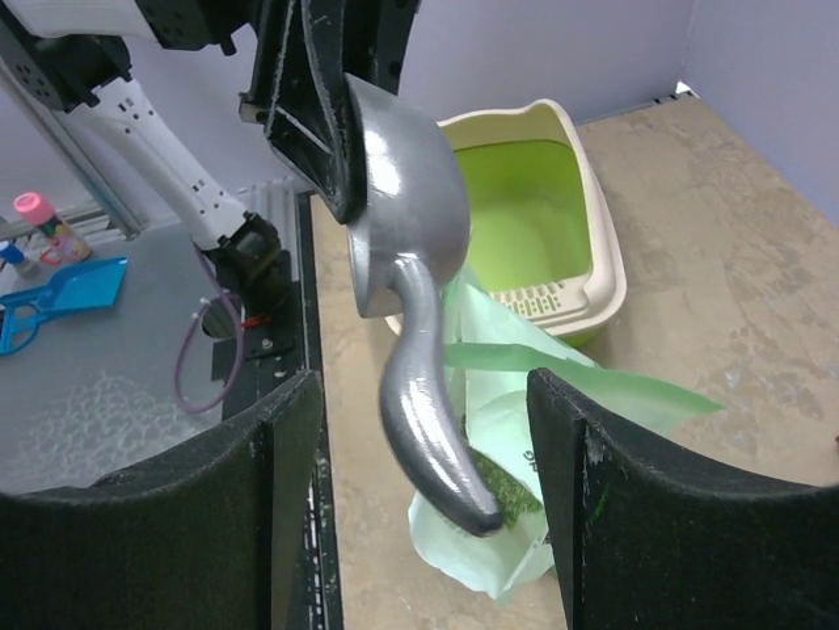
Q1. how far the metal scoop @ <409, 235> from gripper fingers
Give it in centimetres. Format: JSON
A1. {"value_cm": 5.0}

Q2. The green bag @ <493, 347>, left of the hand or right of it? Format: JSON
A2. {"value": "right"}

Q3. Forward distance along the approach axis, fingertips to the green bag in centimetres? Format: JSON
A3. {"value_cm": 10.6}

